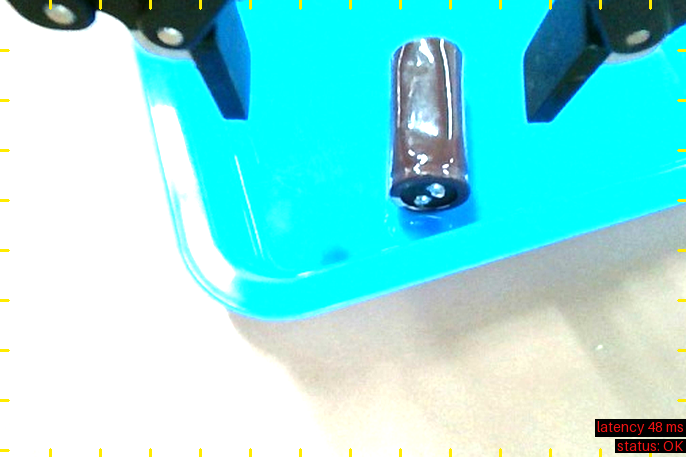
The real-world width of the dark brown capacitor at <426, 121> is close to 26 mm.
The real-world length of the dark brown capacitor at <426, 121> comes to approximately 67 mm.
